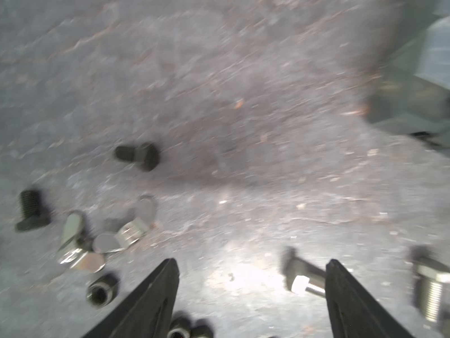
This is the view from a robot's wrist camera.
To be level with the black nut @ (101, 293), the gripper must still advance 4.4 centimeters.
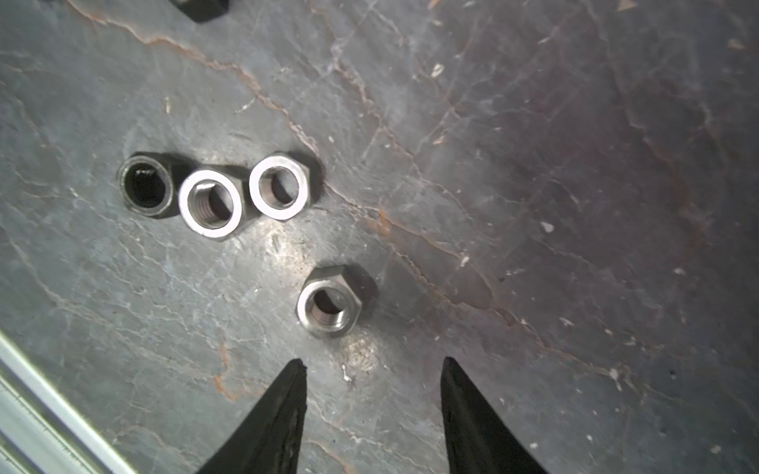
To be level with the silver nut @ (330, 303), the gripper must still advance 2.6 centimeters.
